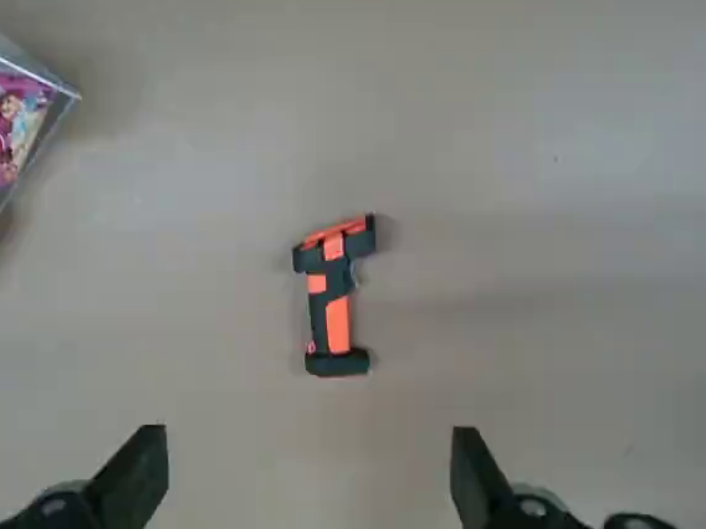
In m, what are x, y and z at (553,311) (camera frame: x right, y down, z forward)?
(0.251, 0.059, 0.609)

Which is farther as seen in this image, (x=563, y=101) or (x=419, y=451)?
(x=419, y=451)

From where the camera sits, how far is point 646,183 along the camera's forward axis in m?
0.593

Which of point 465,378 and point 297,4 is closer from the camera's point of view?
point 297,4

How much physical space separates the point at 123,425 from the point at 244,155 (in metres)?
0.388

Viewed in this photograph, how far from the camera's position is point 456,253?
60.1 centimetres

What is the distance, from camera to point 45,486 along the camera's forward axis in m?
0.630

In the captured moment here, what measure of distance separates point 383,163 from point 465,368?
27.8 cm

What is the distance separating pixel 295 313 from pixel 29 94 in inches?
15.87

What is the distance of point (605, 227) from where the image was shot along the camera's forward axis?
59.9 centimetres

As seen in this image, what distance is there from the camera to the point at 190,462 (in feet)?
2.060

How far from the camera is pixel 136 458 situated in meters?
0.117

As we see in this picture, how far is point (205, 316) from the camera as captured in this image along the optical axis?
0.607 meters

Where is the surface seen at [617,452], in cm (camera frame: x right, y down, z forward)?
(34.5, 24.6, 63.0)

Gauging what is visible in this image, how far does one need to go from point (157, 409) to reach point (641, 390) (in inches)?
24.73

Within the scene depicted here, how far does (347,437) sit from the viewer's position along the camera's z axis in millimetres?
625

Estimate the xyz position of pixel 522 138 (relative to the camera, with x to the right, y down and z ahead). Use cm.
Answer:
(20.3, -15.1, 58.6)

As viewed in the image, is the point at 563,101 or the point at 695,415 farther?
the point at 695,415

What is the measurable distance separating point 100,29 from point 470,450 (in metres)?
0.645

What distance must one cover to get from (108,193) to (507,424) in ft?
1.919

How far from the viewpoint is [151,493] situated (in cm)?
12.7
